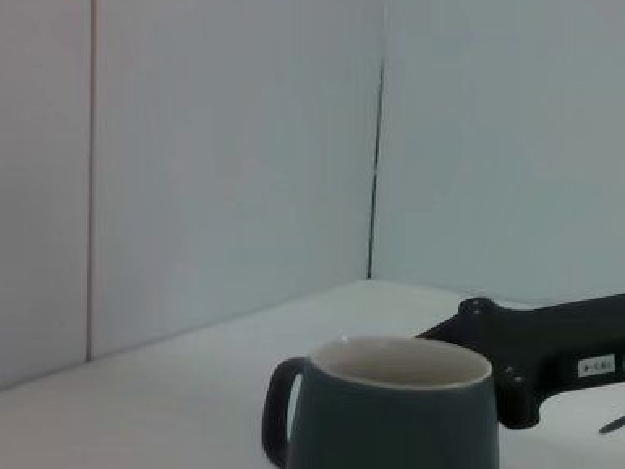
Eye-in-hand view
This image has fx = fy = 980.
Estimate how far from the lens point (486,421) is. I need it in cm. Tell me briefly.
The depth is 40.7 cm.

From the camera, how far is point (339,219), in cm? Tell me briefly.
92.2 cm or so.

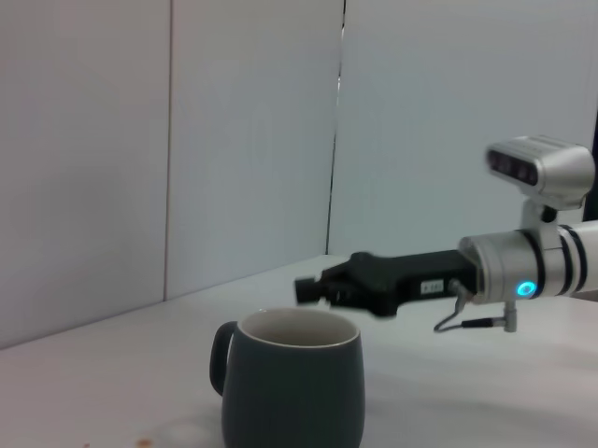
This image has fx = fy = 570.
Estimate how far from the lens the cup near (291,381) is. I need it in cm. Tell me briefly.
The depth is 32.7 cm.

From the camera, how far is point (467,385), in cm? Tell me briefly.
49.4 cm or so.

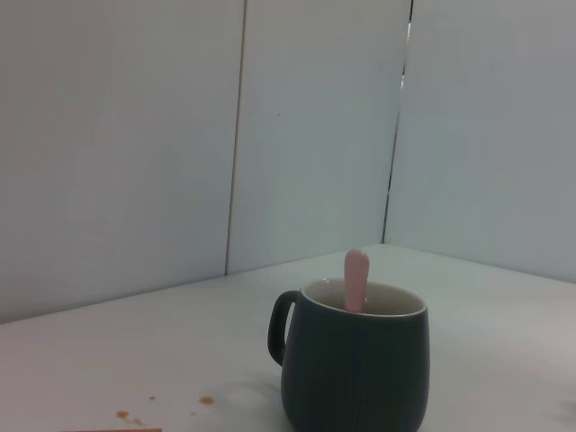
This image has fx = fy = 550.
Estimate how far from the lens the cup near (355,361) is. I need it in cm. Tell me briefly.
The depth is 31.1 cm.

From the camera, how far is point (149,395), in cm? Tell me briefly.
37.7 cm or so.

